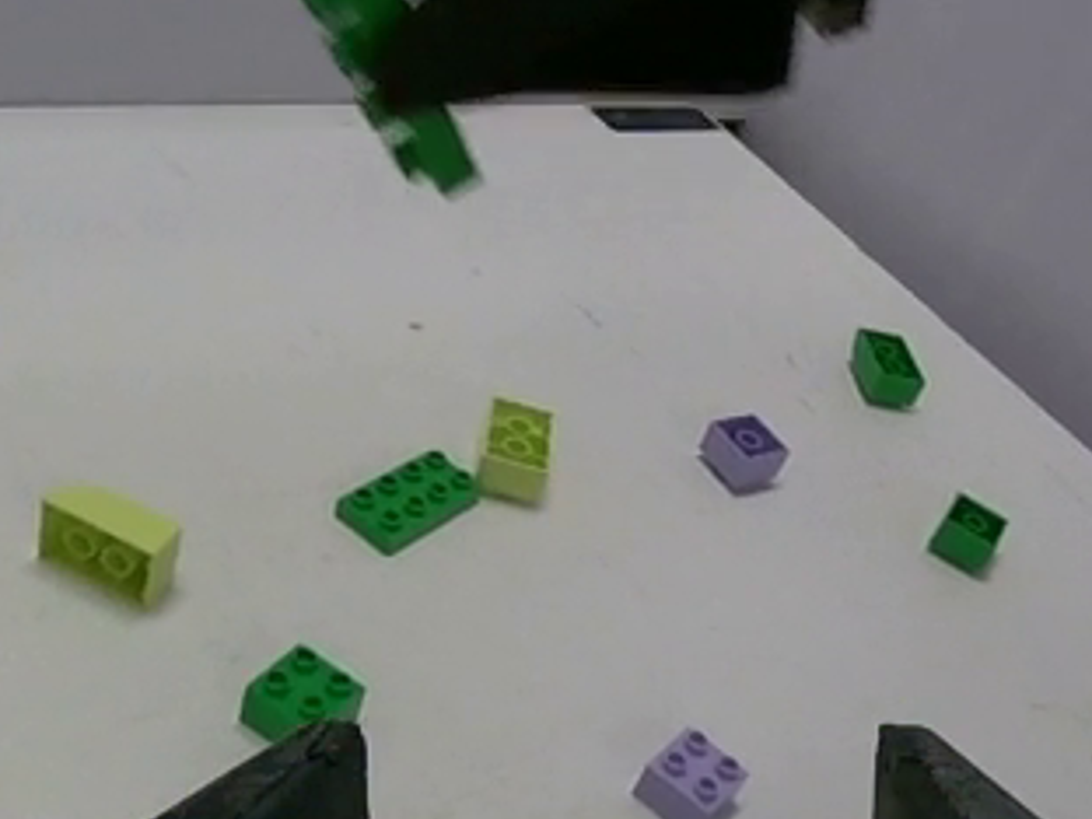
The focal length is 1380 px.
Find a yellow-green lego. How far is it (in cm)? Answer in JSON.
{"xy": [110, 540], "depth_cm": 51.5}
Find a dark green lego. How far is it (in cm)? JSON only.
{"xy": [887, 376], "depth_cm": 81.8}
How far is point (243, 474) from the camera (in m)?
0.597
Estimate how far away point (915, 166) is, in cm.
100.4
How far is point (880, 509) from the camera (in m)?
0.752
